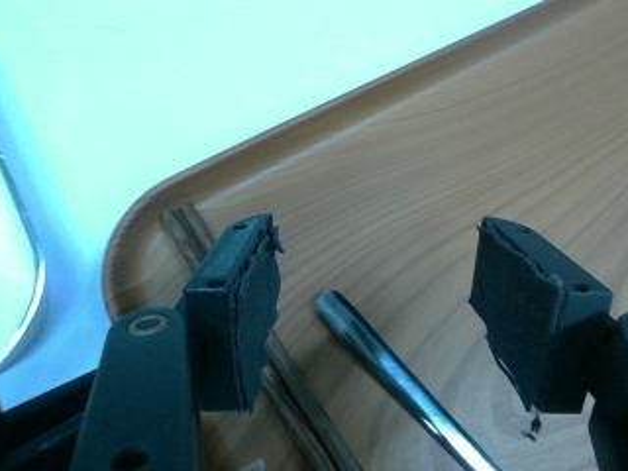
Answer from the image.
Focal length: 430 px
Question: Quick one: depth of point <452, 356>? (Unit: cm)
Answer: about 13.2 cm

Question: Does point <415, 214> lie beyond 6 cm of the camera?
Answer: yes

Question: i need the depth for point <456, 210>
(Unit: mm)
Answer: about 153 mm

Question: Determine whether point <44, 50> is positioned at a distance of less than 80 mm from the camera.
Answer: no

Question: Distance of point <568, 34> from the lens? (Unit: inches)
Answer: about 7.7 in

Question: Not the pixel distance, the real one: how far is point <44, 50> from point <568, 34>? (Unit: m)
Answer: about 0.229 m

